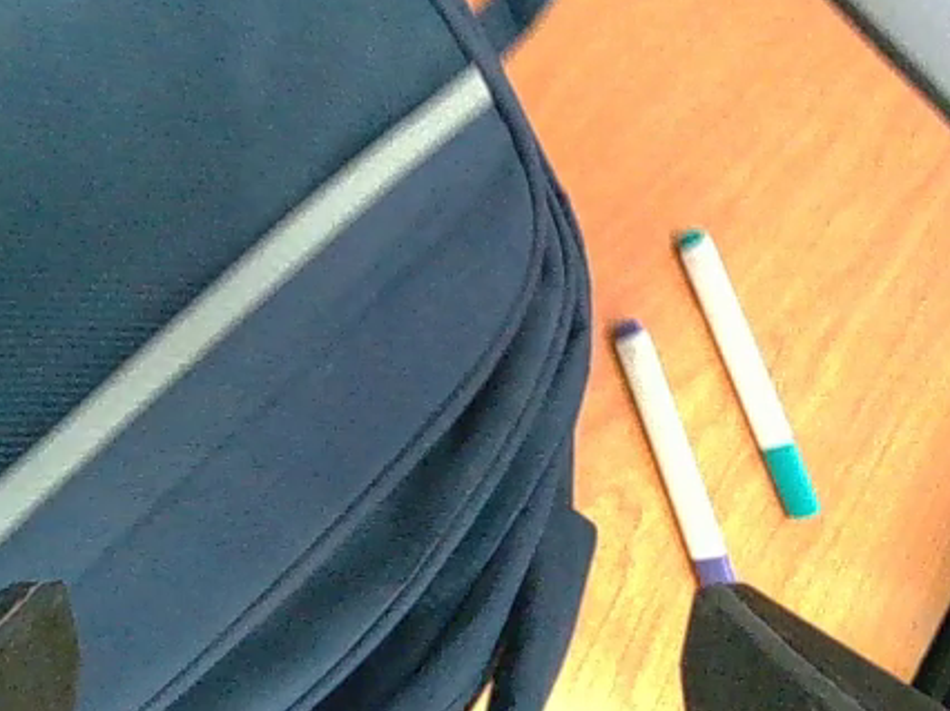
Is the purple-capped marker at (667, 455) situated within 170 millimeters of the tips of the gripper's fingers, straight-line?
1: Yes
2: No
Answer: 2
Direction to move the teal-capped marker at (741, 368) so it's aligned with the gripper (right/left, image frame)?
1: right
2: left
Answer: 2
